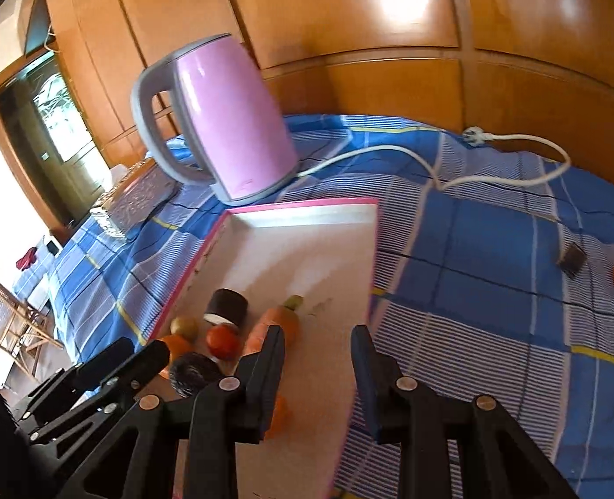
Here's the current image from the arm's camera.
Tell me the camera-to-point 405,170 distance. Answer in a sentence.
Its depth is about 13.2 inches.
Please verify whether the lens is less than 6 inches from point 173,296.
No
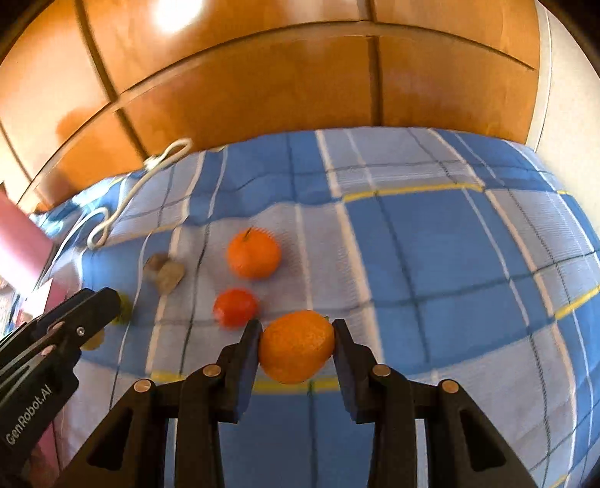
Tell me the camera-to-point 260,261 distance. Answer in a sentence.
Its depth is about 6.3 inches.
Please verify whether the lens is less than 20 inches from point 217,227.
Yes
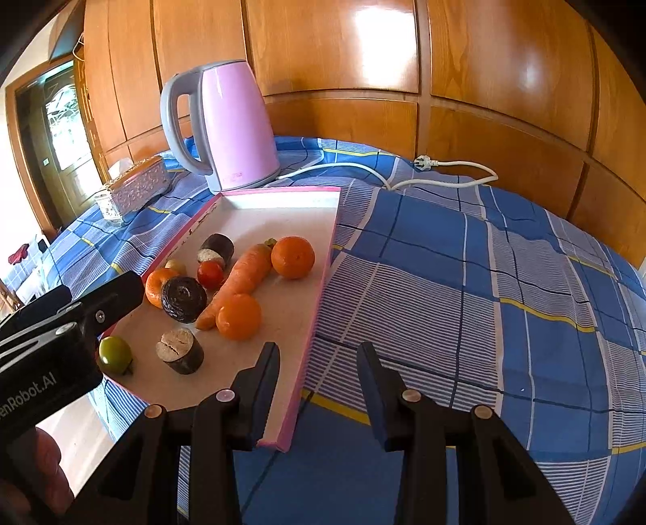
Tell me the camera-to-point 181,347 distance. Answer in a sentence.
Its depth is about 6.2 inches.
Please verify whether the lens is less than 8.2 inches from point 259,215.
No
